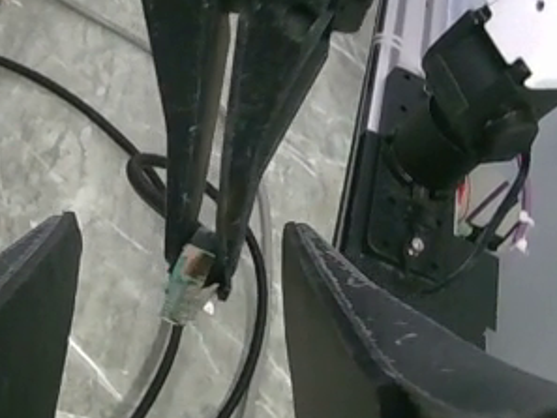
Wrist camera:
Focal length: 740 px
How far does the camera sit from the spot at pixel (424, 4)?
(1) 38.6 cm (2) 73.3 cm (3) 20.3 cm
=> 2
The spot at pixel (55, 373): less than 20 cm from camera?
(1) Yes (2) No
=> 1
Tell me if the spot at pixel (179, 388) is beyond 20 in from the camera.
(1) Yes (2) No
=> 2
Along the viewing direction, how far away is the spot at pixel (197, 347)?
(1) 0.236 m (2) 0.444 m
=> 2
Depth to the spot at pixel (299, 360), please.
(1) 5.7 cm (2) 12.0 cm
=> 2
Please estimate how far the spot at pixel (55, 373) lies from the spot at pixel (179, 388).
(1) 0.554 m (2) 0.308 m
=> 2
